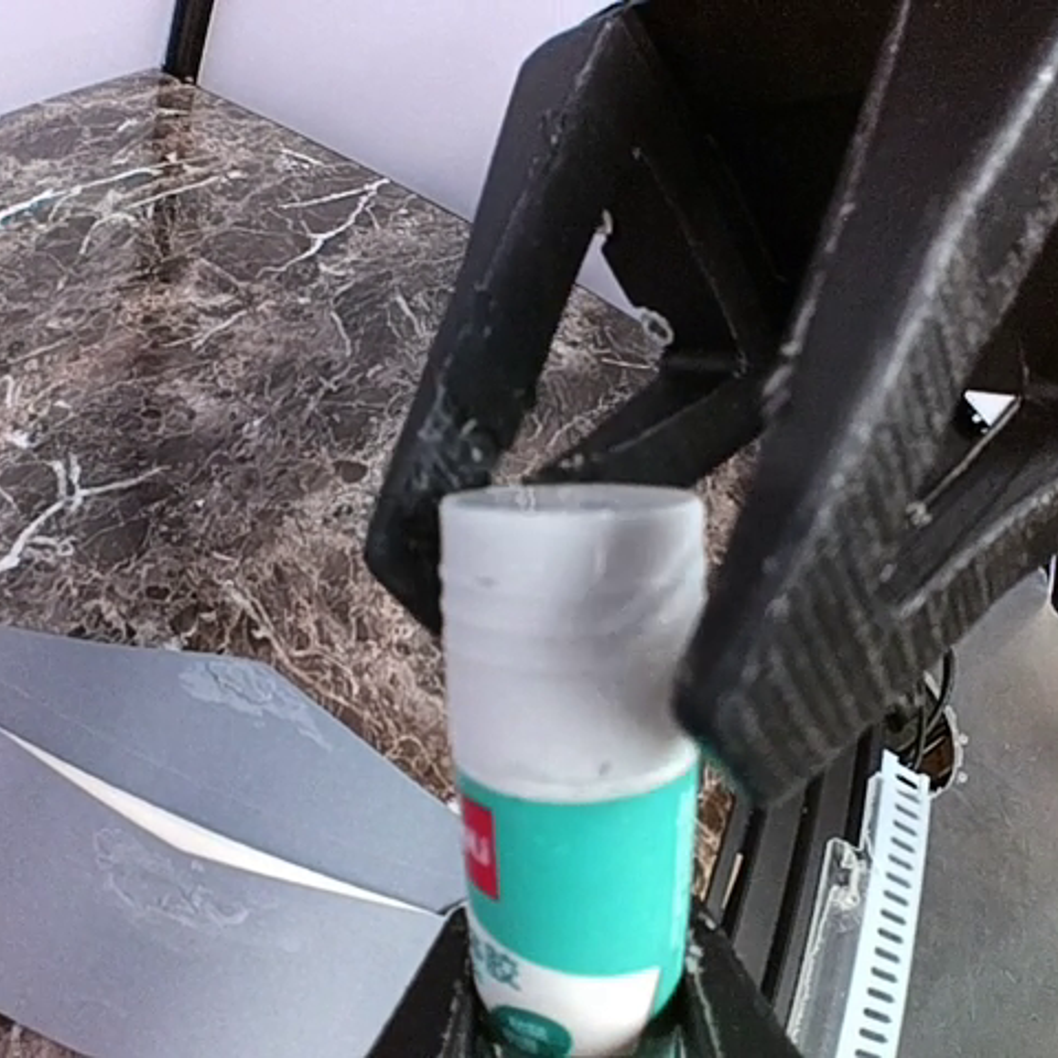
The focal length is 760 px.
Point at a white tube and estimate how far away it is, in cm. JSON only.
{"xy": [571, 583], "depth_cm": 5.8}
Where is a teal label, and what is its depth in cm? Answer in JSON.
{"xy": [583, 887], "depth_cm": 6.2}
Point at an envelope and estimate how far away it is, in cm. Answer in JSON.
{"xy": [142, 849], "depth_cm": 21.4}
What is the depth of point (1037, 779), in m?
0.434
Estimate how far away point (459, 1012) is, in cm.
6.8
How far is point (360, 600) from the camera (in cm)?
32.5
